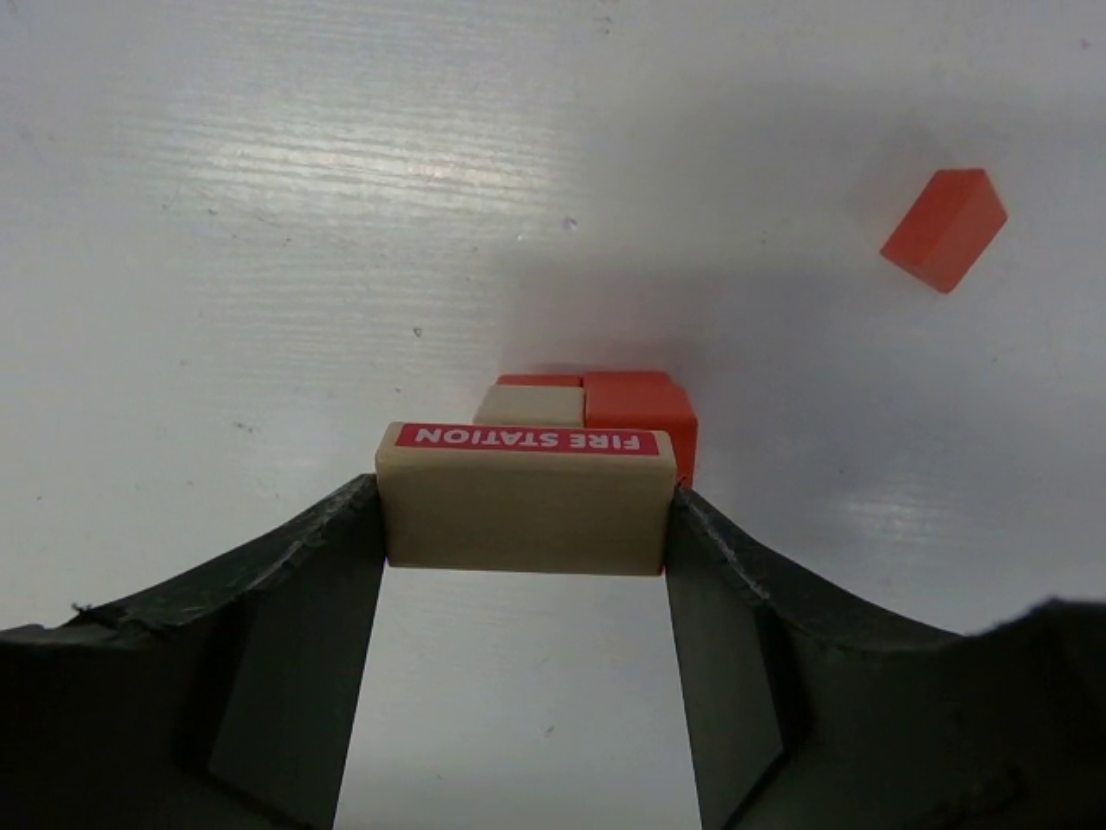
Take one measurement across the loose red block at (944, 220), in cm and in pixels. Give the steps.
Real size: about 2.7 cm
Endpoints: (916, 201), (984, 249)
Size in the image = sqrt((984 - 916)^2 + (249 - 201)^2) = 83 px
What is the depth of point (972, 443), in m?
0.237
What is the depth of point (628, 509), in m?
0.138
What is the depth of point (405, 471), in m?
0.136
